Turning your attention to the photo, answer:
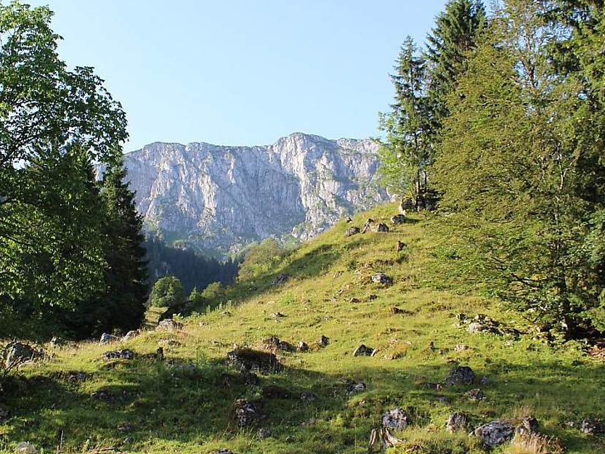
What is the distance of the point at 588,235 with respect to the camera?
17153mm

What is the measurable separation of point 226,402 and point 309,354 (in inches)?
260

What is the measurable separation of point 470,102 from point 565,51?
167 inches

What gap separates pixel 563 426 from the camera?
12696 mm

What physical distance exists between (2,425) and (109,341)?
9205 mm

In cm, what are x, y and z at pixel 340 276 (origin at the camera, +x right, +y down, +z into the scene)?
(263, 347, 3558)

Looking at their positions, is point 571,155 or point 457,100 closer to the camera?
point 571,155

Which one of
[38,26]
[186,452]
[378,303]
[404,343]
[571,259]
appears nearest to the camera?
[186,452]

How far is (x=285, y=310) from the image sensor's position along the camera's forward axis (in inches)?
1194

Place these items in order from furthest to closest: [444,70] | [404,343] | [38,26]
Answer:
[444,70] → [404,343] → [38,26]

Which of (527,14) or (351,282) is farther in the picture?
(351,282)

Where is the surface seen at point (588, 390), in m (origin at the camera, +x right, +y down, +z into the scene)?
(8.23, 4.74, 15.34)

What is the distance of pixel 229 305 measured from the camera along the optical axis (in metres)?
35.9

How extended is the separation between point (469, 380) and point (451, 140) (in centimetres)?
1459

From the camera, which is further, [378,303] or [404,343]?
[378,303]

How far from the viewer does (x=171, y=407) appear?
1496cm

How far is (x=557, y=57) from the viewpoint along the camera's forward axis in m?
20.7

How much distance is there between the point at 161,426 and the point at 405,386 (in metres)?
7.52

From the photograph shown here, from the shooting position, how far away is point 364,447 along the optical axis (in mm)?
12128

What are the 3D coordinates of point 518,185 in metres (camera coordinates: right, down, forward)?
(8.15, -1.57, 19.85)

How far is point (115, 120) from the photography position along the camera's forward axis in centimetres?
1581

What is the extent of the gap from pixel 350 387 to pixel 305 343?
660 centimetres

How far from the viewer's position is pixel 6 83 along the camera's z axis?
13.9m
